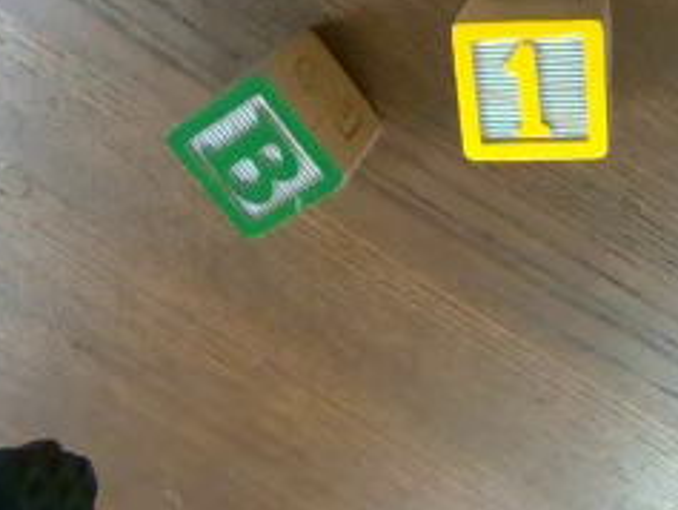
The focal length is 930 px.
Prompt: Between the surface at (x=670, y=353) and the surface at (x=198, y=313), what's closest to the camera?
Response: The surface at (x=670, y=353) is closest.

Prompt: Along the viewing direction, how far away is the surface at (x=281, y=64), in centimetres? Roughly is fine.
Response: That's 21 cm.

Prompt: Measure the surface at (x=113, y=176) to the surface at (x=281, y=64), straight line. Use centimetres. Roughly is fine.
Response: Best guess: 7 cm.

Prompt: What's the distance from my viewpoint to the surface at (x=153, y=113), in centimetres? Roughly is fine.
Response: That's 25 cm.

Prompt: Find the distance between the surface at (x=278, y=339) and the camera. Use centimetres. Roughly is fine.
Response: Its depth is about 27 cm.

Prompt: How far apart, point to point, are the surface at (x=670, y=353) and the surface at (x=333, y=230), in centimetres? Roughly is fine.
Response: approx 9 cm

